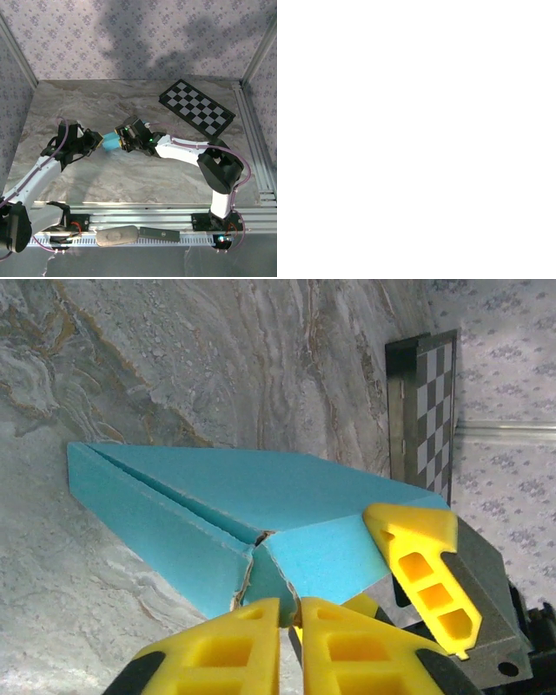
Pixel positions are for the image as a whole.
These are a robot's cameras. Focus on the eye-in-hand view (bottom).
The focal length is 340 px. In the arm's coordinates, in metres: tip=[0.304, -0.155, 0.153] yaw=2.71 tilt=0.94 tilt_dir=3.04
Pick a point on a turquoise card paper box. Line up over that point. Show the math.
Turquoise card paper box: at (218, 497)
Going straight down, the gripper lands at: (215, 585)
Offset right in the picture: about 0.015 m
Offset up in the picture: about 0.025 m
Picture right, in the arm's axes = (cos(yaw), sin(yaw)) = (cos(2.71), sin(2.71)) = (-0.908, 0.418)
Picture up, in the arm's axes = (-sin(yaw), cos(yaw)) = (-0.418, -0.908)
Move = offset right * picture right + offset up * picture up = 0.015 * (-0.908, 0.418) + 0.025 * (-0.418, -0.908) = (-0.024, -0.016) m
New position = tip + move = (0.304, -0.155) + (-0.024, -0.016) = (0.280, -0.171) m
Distance to move = sqrt((-0.024)^2 + (-0.016)^2) = 0.029 m
Lined up already (within 0.02 m)? 0.029 >= 0.02, so no
